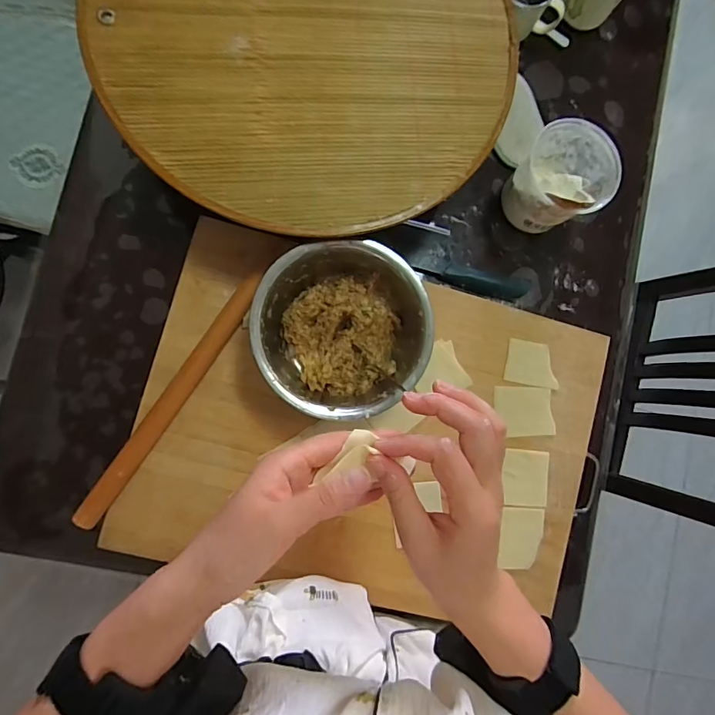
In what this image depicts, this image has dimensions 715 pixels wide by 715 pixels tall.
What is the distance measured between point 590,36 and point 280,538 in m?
0.831

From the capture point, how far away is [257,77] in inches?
18.00

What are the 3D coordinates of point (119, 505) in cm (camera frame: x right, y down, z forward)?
(-27.4, 17.1, 50.6)

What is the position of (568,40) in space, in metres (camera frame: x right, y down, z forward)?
(0.307, -0.462, 0.641)

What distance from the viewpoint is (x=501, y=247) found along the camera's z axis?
62.5 cm

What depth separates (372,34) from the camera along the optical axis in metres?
0.478

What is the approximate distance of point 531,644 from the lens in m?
0.281

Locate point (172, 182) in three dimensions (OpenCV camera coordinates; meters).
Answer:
(-0.185, -0.175, 0.440)

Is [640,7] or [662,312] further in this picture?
[662,312]

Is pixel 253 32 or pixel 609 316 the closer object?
pixel 253 32

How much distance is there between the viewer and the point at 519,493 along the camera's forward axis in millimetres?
574

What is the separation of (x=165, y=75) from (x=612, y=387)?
676 millimetres

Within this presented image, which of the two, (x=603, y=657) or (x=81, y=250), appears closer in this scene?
(x=81, y=250)

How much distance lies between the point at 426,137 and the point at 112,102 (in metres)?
0.320

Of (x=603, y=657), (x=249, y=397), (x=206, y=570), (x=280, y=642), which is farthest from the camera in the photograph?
(x=603, y=657)

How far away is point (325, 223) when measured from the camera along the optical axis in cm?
45.8

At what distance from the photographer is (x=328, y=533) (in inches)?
21.45

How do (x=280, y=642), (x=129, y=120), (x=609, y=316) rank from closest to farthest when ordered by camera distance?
(x=280, y=642) → (x=129, y=120) → (x=609, y=316)

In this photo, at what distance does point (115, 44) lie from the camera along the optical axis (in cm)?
44.1

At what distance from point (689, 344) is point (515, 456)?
0.496 m

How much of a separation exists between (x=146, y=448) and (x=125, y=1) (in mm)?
470

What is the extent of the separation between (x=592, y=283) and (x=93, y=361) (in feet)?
2.245

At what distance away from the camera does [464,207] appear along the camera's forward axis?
0.616 metres
